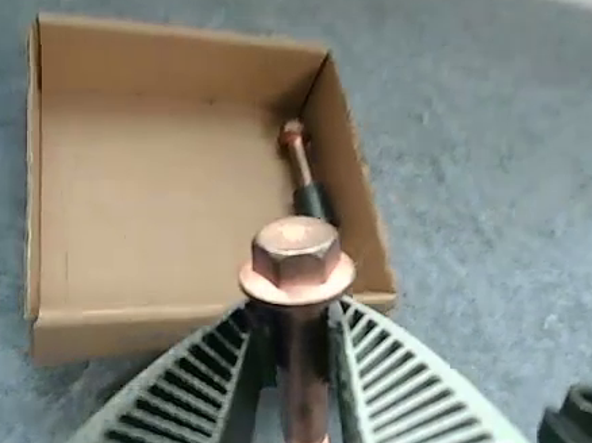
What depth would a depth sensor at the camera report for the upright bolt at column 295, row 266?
10.8 cm.
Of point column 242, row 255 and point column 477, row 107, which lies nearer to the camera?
Point column 242, row 255.
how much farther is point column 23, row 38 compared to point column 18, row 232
4.9 cm.
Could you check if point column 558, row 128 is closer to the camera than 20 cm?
No.
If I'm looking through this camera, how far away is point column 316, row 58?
33.6 cm.
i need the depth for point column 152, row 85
33.1 cm.
